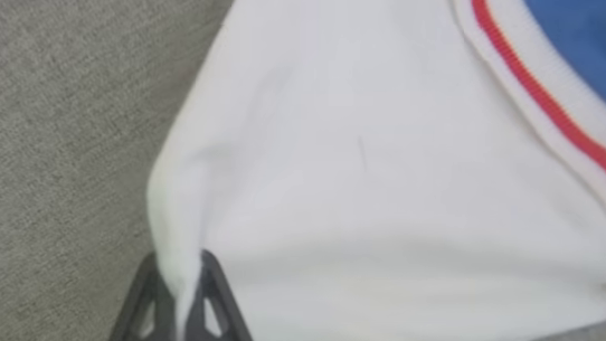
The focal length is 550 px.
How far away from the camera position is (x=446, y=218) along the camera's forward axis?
136 millimetres

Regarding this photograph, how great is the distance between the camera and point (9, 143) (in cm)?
13.3

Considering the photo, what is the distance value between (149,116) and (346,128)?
0.05 metres

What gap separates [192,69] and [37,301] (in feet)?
0.25

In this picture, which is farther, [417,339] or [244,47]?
[417,339]

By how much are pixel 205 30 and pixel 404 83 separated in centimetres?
5.0

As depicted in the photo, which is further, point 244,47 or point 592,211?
point 592,211

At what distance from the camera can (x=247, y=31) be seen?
0.12 m

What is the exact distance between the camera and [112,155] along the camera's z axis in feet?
0.45

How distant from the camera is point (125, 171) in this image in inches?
5.44

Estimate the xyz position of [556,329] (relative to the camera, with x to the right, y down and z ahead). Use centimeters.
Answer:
(6.3, 4.1, 15.3)

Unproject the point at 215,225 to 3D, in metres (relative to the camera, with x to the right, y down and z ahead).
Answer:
(-0.019, 0.012, 0.118)

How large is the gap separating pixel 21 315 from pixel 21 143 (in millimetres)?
48

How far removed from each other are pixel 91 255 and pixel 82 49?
5.5 cm

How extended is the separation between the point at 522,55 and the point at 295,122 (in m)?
0.06

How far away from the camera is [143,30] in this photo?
5.46 inches

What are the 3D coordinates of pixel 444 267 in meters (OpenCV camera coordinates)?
(0.032, 0.023, 0.139)

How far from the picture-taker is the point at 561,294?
0.15 metres

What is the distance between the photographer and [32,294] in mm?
135

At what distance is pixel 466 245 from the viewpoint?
0.454 feet
